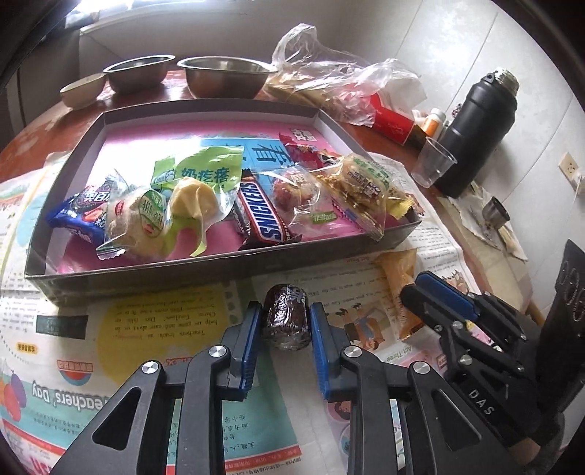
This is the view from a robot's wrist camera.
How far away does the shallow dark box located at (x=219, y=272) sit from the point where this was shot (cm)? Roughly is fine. 12 centimetres
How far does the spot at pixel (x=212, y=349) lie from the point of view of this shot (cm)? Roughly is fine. 8 centimetres
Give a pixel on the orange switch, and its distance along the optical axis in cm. Can't see any orange switch
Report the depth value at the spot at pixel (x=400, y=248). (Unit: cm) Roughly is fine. 21 centimetres
